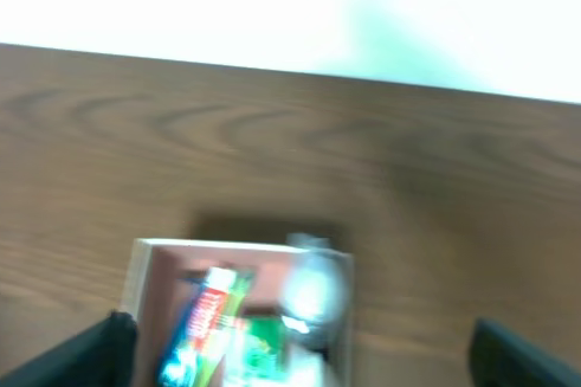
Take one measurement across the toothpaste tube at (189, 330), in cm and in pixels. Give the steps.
Physical span ~ 3.6 cm
Opposite edges: (177, 325), (208, 338)
Span in pixels = sqrt((208 - 177)**2 + (338 - 325)**2) = 34 px
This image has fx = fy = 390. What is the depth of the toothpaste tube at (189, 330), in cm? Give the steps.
Depth = focal length * physical span / span in pixels = 390 * 3.6 / 34 = 41.3 cm
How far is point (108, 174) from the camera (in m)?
0.49
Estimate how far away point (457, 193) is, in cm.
48.0
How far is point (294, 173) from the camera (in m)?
0.49
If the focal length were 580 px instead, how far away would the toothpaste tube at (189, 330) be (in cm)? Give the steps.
Depth = focal length * physical span / span in pixels = 580 * 3.6 / 34 = 61.4 cm
